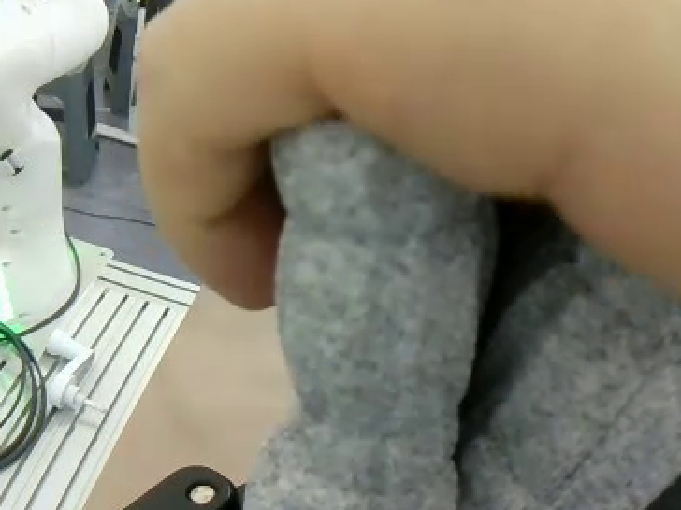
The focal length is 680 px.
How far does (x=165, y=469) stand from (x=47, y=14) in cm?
45.6

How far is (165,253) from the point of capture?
208.9cm

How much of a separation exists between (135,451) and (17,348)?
28.3cm

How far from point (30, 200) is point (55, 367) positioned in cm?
19.4

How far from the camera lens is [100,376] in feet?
2.457

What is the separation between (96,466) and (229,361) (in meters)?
0.191

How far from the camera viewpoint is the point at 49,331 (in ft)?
2.533

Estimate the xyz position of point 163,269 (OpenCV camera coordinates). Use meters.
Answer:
(-0.536, 0.049, 2.016)

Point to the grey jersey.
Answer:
[532,449]

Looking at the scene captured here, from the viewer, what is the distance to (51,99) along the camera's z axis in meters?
2.116

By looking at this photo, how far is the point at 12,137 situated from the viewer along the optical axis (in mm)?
628

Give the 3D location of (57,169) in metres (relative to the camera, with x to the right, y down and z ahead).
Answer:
(-0.321, -0.093, 0.718)

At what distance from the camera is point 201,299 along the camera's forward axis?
2.283 ft

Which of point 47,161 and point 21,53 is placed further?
point 47,161

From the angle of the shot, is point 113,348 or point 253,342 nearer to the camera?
point 253,342

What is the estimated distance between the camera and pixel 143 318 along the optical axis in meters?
0.841

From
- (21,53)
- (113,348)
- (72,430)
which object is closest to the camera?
(21,53)

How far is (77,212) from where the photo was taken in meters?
2.143
